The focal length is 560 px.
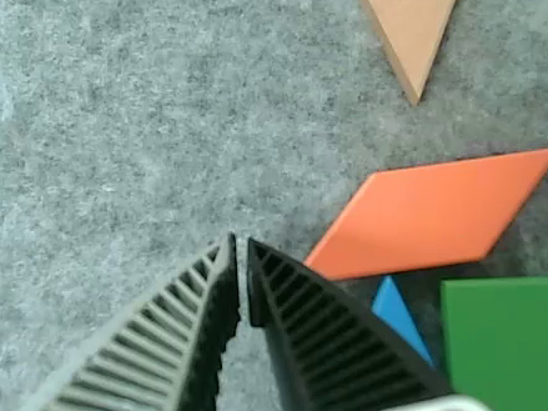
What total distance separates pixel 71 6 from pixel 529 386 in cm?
16.1

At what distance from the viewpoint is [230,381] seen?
149 mm

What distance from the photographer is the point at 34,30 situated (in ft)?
0.552

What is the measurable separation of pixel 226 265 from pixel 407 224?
45 mm

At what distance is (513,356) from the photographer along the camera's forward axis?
5.21 inches

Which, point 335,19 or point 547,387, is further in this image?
point 335,19

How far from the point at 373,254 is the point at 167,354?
0.192 ft

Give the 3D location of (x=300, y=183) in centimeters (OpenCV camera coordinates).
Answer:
(0.7, -0.6, 15.2)

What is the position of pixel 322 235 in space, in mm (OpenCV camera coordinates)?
(13, 8, 148)

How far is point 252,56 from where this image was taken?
0.159 metres

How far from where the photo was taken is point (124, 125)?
160 mm

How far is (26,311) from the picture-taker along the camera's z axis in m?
0.157

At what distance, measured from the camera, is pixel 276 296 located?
10.9 cm

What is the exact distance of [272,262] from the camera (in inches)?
4.79

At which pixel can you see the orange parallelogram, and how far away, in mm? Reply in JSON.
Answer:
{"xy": [435, 211], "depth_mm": 132}

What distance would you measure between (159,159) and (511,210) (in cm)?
9.3

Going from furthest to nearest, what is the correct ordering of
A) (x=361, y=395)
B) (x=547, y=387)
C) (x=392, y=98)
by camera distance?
(x=392, y=98) > (x=547, y=387) > (x=361, y=395)

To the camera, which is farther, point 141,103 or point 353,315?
point 141,103
